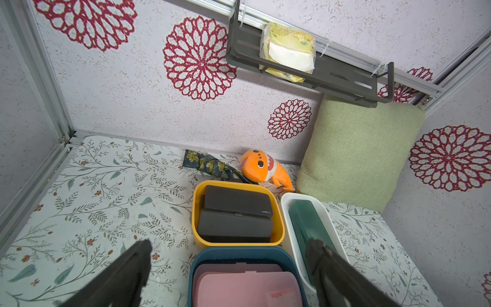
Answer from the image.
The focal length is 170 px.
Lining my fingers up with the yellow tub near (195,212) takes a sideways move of 3.8 inches left.
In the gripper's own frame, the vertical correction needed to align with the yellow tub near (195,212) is 9.1 inches down.
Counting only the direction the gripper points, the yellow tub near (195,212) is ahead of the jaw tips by 10.0 inches.
